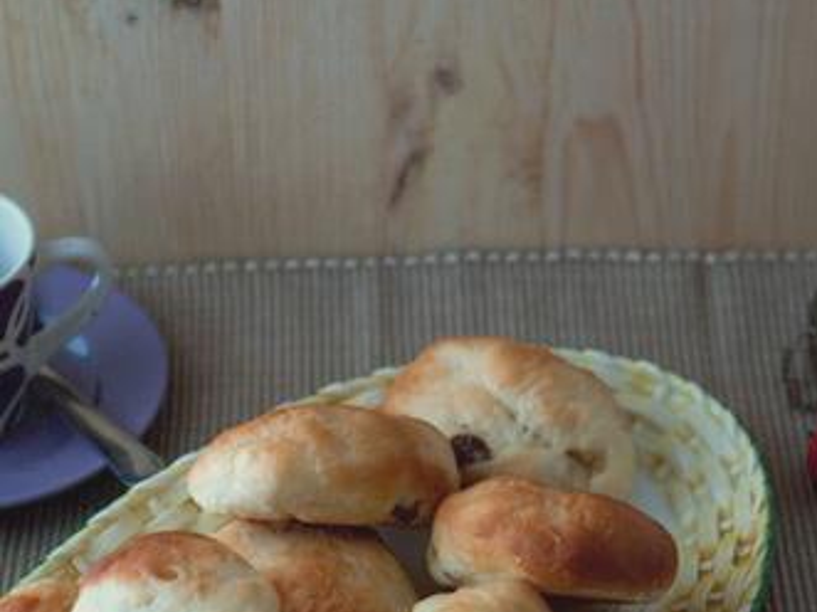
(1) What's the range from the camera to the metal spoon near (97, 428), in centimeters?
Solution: Somewhere near 88.2 cm.
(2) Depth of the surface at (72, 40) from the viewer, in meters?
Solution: It's 0.954 m away.
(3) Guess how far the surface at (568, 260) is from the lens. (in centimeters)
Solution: Estimated at 98.7 cm.
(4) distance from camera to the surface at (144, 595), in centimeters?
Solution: About 71.4 cm from the camera.
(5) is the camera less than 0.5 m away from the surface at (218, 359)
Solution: no
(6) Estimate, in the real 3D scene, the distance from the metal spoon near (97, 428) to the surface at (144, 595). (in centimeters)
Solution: Approximately 18.2 cm.
